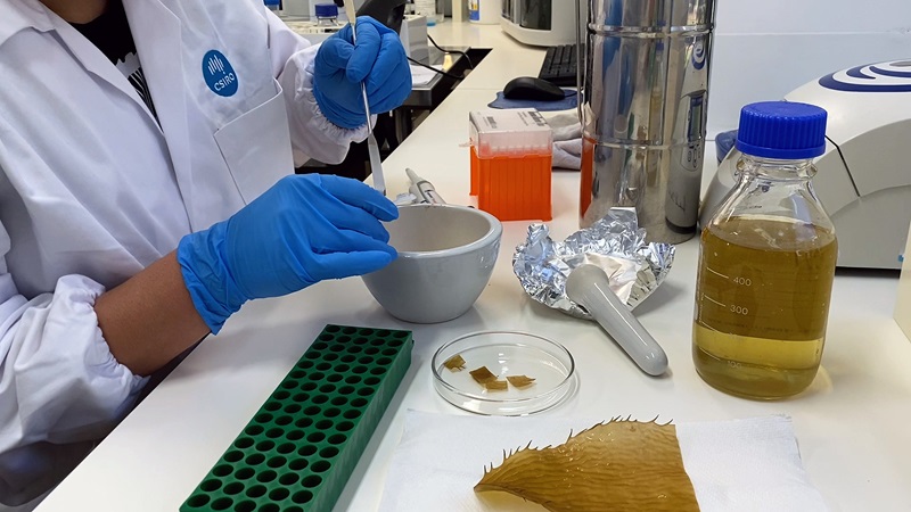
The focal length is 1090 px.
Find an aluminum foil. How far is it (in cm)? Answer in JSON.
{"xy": [598, 250], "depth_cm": 92.1}
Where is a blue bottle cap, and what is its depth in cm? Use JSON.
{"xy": [781, 130], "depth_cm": 70.0}
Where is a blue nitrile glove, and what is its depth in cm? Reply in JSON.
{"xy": [286, 242], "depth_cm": 82.1}
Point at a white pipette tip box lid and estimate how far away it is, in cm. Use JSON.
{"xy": [509, 132], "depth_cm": 104.7}
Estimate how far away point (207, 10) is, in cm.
111.4
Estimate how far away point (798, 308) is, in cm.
73.9
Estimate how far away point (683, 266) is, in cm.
96.0
